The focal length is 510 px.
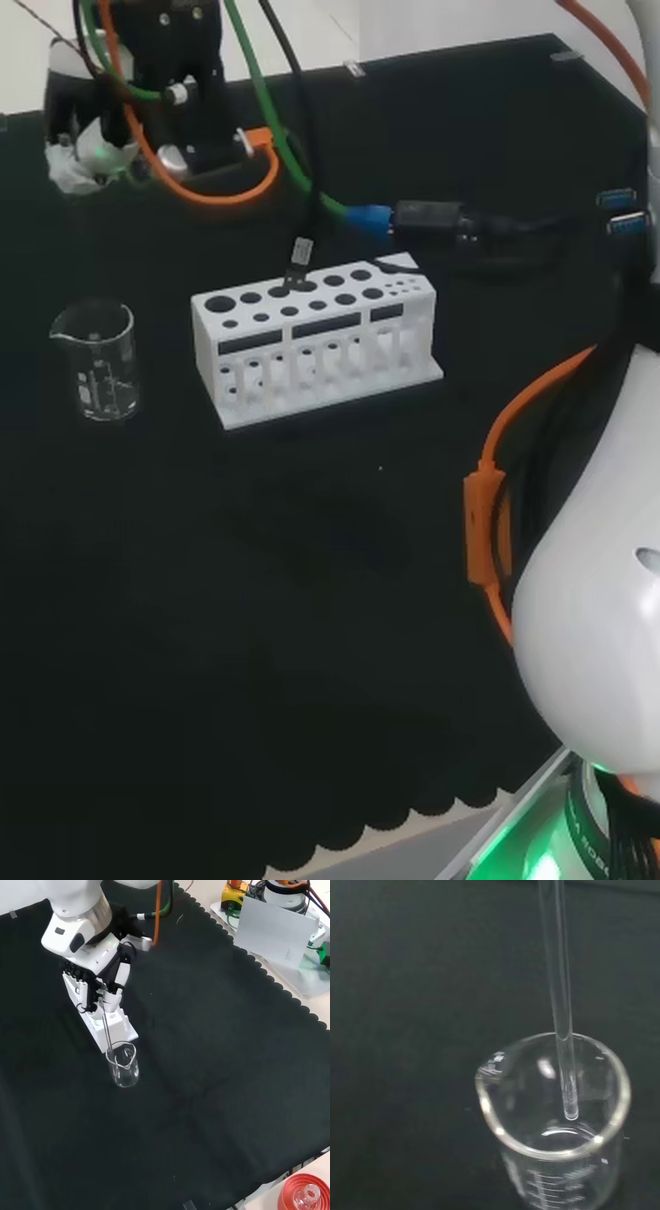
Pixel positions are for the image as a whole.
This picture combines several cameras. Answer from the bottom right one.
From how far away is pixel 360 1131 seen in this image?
35.6cm

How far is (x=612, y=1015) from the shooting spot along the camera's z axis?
377 mm

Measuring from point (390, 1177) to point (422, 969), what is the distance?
0.188 meters

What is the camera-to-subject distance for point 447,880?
1.688 ft

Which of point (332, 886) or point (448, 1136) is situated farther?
point (332, 886)

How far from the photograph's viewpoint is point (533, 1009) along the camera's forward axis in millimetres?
393

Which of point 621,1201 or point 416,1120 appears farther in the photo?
point 416,1120

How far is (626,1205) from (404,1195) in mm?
135

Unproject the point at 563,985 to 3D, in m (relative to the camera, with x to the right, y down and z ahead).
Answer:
(0.055, -0.048, 0.403)

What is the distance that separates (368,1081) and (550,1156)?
20.0 centimetres

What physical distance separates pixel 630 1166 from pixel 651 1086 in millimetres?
58

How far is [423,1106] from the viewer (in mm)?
358

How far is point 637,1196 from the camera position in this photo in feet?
0.972

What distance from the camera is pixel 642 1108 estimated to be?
32.8 centimetres

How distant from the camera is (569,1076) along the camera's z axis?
269 mm

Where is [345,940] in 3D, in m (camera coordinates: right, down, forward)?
(-0.141, -0.099, 0.484)

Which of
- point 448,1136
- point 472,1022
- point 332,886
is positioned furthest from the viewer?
point 332,886
